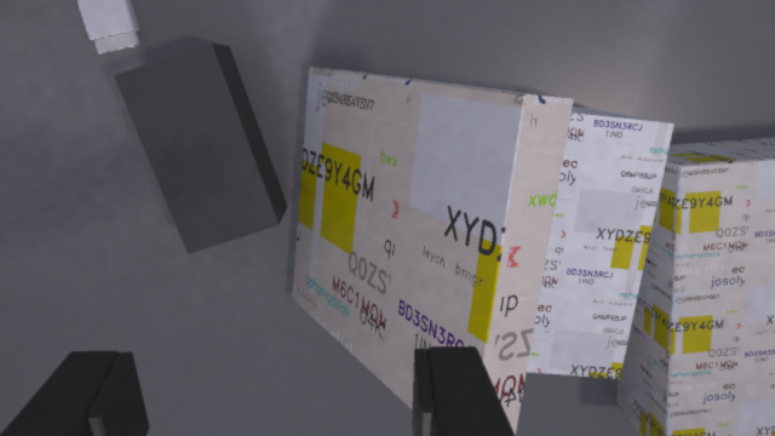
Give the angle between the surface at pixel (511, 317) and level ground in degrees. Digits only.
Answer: 28
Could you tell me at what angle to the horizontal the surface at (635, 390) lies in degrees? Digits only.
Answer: 90
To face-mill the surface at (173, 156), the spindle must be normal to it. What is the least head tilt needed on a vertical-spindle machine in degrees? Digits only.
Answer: 0
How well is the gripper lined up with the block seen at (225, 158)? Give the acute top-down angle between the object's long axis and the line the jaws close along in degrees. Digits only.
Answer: 73
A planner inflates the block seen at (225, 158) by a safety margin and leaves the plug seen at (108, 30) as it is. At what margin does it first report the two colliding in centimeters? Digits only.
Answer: 1.3
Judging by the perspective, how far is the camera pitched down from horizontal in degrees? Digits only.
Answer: 76
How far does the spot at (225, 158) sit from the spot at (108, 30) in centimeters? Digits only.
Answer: 8.4
